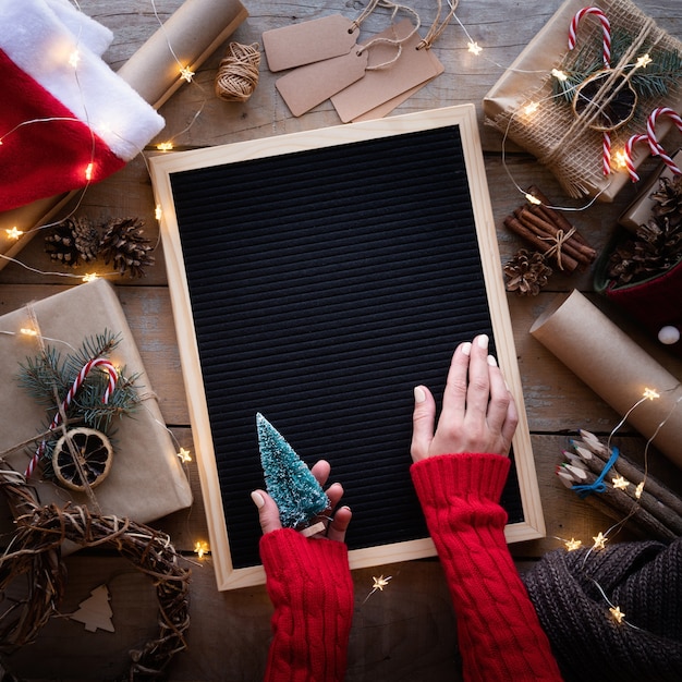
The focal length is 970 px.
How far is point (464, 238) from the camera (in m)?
0.880
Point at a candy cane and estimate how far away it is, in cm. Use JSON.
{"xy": [70, 399], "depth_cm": 84.1}
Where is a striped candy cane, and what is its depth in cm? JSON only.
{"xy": [606, 63], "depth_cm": 84.5}
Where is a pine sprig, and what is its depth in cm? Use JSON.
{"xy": [88, 393], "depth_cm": 85.0}
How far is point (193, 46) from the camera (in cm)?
85.7
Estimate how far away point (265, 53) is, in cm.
89.4
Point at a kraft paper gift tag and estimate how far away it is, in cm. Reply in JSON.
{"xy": [388, 77], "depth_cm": 89.3}
